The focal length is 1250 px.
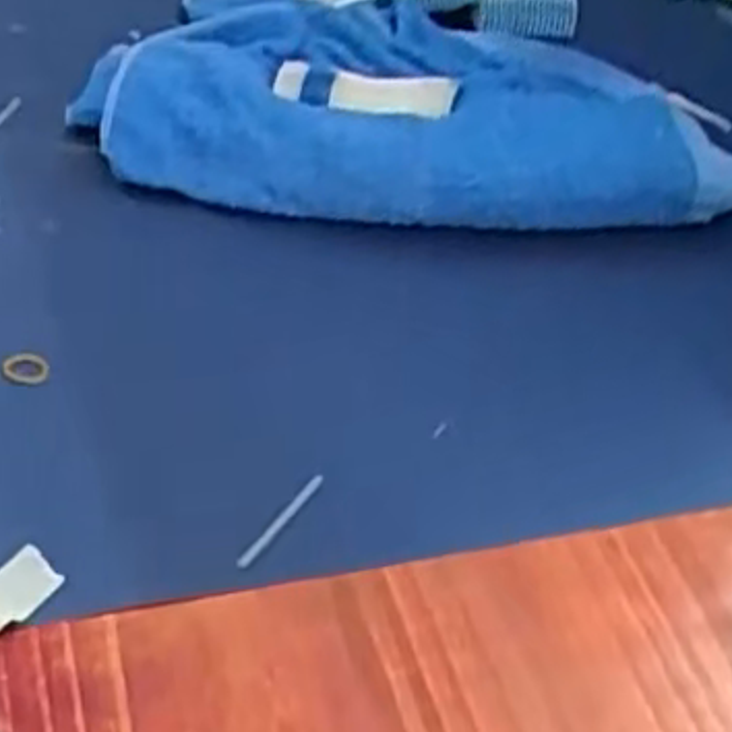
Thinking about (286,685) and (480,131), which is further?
(480,131)

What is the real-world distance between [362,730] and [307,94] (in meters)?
0.379

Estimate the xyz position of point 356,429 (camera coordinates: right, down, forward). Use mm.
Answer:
(-7, 43, 858)

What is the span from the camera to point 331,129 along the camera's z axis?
0.701 meters

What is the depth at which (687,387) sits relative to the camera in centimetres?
75.4

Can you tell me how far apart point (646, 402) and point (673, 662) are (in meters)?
0.289

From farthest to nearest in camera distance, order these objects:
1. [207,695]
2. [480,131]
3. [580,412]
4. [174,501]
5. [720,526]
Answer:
[174,501] → [580,412] → [480,131] → [720,526] → [207,695]

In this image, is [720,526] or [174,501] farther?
[174,501]

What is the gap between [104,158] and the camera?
701 millimetres

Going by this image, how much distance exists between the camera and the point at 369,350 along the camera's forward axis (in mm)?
806

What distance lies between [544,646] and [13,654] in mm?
210

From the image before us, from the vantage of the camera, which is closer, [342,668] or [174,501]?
[342,668]

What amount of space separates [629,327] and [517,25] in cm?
22.7

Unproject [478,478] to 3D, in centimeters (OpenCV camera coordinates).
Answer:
(7.6, 7.7, 85.3)

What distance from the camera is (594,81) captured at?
2.529ft

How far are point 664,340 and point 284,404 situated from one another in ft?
0.831

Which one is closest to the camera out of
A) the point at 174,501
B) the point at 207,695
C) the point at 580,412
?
the point at 207,695

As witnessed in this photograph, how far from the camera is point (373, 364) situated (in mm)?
815

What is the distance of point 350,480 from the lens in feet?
2.903

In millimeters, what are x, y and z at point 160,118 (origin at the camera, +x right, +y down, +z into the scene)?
(-110, -131, 680)

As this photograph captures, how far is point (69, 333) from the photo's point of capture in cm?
78.0

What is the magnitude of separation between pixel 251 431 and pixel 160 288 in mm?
138

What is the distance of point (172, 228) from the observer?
28.82 inches
